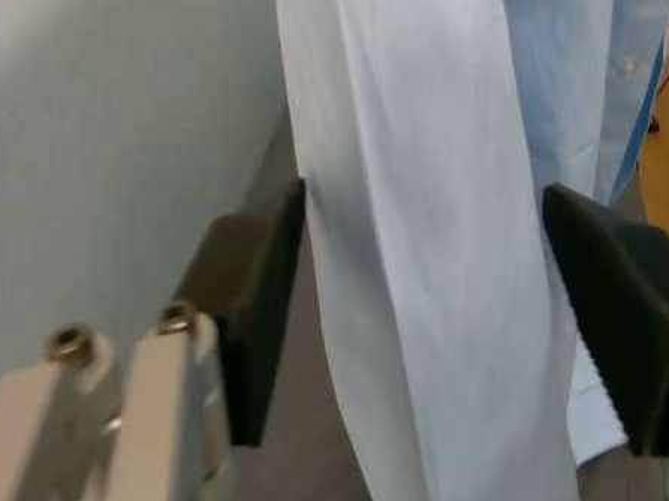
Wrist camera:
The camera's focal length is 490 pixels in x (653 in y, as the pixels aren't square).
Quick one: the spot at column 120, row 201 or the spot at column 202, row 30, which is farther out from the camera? the spot at column 202, row 30
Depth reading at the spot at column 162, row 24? roughly 26 inches
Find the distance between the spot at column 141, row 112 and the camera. roughly 25 inches
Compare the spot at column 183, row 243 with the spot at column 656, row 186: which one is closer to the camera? the spot at column 183, row 243
